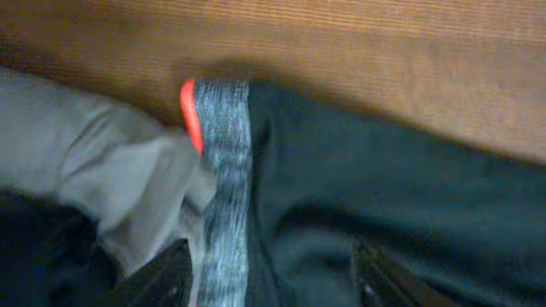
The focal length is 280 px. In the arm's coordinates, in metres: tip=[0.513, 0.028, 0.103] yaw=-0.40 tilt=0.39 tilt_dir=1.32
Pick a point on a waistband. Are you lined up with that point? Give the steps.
Waistband: at (223, 170)
Where the gripper would land: (281, 190)
Offset right in the image ≈ -0.039 m
Offset up in the image ≈ 0.015 m
Image right, in the arm's axes = (cos(yaw), sin(yaw)) = (cos(-0.40), sin(-0.40)) = (0.921, -0.389)
Image up, in the arm's axes = (-sin(yaw), cos(yaw)) = (0.389, 0.921)
Move = offset right × image right + offset up × image up = -0.039 × (0.921, -0.389) + 0.015 × (0.389, 0.921) = (-0.030, 0.029) m
New position = tip + move = (0.513, 0.028) + (-0.030, 0.029) = (0.483, 0.057) m
Distance to move = √((-0.030)² + 0.029²) = 0.042 m
Lined up (within 0.02 m)? 0.042 ≥ 0.02, so no
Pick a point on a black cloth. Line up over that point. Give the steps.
Black cloth: at (385, 196)
Where the gripper would land: (281, 190)
Offset right in the image ≈ 0.075 m
Offset up in the image ≈ -0.004 m
Image right, in the arm's axes = (cos(yaw), sin(yaw)) = (cos(-0.40), sin(-0.40)) = (0.921, -0.389)
Image up, in the arm's axes = (-sin(yaw), cos(yaw)) = (0.389, 0.921)
Move = offset right × image right + offset up × image up = 0.075 × (0.921, -0.389) + (-0.004) × (0.389, 0.921) = (0.068, -0.033) m
New position = tip + move = (0.513, 0.028) + (0.068, -0.033) = (0.581, -0.005) m
Distance to move = √(0.068² + (-0.033)²) = 0.076 m
Already lined up (within 0.02 m)? 0.076 ≥ 0.02, so no
